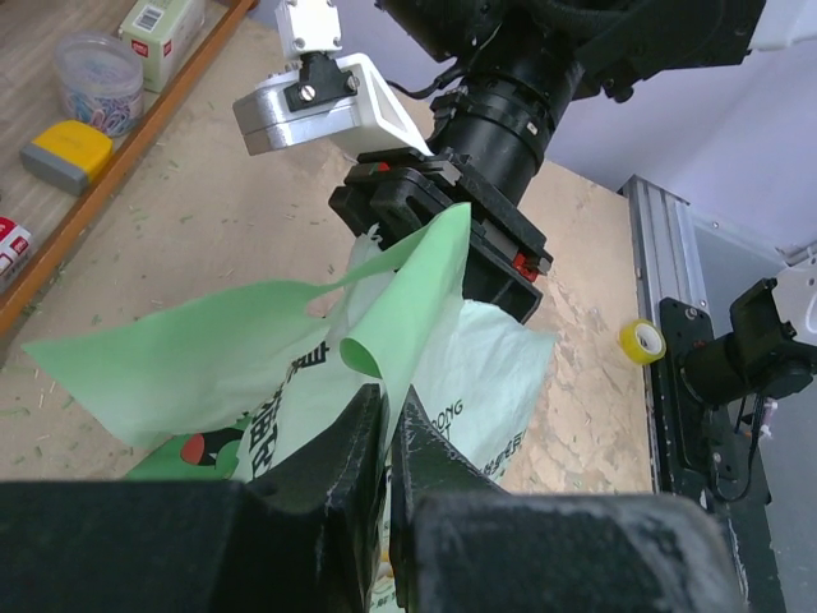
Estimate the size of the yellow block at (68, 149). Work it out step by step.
Actual size ≈ 5.3 cm
Opposite edges: (45, 181), (86, 126)
Size in the image = √((86 - 45)² + (181 - 126)²) = 69 px
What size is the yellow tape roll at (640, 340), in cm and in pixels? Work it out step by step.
Actual size ≈ 4.7 cm
Opposite edges: (632, 322), (652, 362)
Size in the image = √((652 - 632)² + (362 - 322)²) = 45 px
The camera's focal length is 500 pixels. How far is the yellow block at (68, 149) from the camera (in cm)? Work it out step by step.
Distance from the camera = focal length × actual size / size in the image = 500 × 5.3 / 69 = 38.4 cm
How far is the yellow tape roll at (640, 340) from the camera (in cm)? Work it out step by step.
Distance from the camera = focal length × actual size / size in the image = 500 × 4.7 / 45 = 52.2 cm
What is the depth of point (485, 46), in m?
0.24
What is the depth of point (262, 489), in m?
0.07
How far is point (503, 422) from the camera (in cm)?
21.5
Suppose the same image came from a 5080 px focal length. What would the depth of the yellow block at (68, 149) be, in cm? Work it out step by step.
Distance from the camera = focal length × actual size / size in the image = 5080 × 5.3 / 69 = 390.2 cm
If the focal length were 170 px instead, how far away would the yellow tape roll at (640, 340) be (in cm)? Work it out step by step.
Distance from the camera = focal length × actual size / size in the image = 170 × 4.7 / 45 = 17.8 cm
